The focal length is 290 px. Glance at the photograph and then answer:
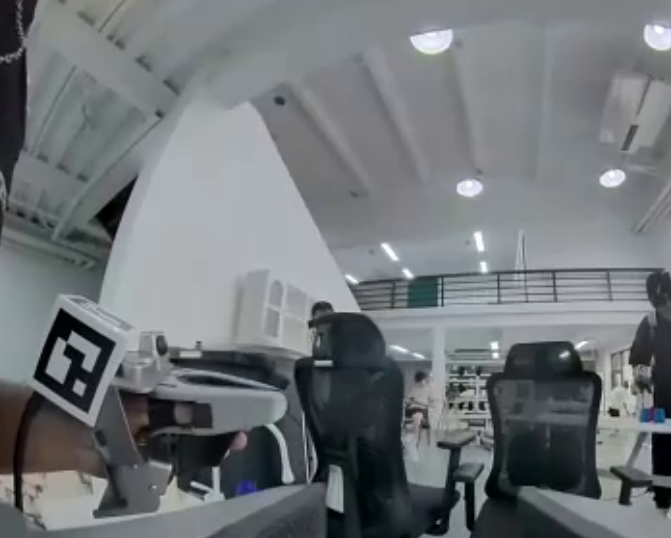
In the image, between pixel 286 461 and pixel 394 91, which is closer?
pixel 286 461

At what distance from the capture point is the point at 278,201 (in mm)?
3388

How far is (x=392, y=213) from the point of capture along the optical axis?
298.66 inches

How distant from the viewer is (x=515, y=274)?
5863 mm

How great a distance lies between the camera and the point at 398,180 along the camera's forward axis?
7.44 metres

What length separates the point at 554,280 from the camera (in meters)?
5.25

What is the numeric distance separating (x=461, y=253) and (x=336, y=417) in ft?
23.37

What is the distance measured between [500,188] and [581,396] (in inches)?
272.73

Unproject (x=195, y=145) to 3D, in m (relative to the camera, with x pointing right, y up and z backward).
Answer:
(-0.729, 0.648, -1.518)

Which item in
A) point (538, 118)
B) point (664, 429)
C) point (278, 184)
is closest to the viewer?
point (664, 429)

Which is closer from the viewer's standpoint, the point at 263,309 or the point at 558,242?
the point at 263,309

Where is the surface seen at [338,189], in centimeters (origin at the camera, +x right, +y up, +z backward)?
(4.1, 207.5, -789.1)

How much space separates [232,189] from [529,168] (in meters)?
6.33

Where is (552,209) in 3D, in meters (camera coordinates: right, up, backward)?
(5.032, 1.730, -5.846)

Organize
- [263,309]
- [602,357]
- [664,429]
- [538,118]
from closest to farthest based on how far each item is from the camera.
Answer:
[664,429] → [263,309] → [538,118] → [602,357]

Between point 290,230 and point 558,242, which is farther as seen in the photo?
point 558,242

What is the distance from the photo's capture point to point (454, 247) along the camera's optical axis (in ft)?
23.53

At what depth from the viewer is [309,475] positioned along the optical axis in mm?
1134

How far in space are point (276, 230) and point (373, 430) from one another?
2773 millimetres

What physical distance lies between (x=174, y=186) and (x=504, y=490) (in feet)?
6.66

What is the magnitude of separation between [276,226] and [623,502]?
349.9 centimetres

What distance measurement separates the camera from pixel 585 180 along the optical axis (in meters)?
5.23

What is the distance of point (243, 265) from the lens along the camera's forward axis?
2.79 metres
